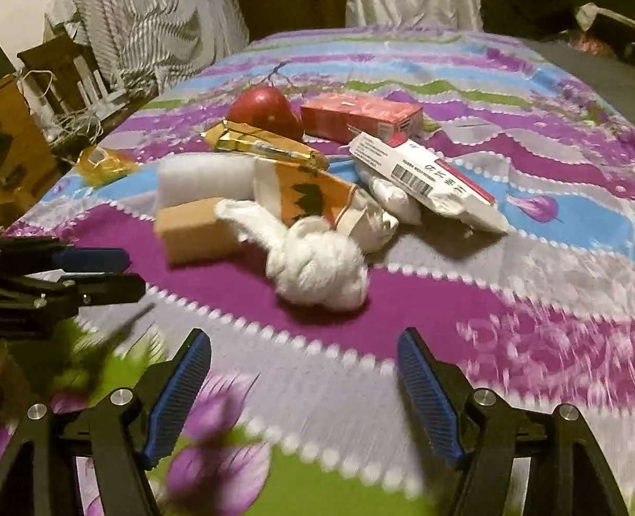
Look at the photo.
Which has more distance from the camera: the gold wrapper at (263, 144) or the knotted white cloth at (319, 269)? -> gold wrapper
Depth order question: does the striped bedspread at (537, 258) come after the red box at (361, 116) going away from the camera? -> no
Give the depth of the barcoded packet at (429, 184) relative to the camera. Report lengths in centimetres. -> 17.6
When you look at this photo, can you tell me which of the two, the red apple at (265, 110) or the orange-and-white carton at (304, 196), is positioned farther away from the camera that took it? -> red apple
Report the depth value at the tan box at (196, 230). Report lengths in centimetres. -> 18.9
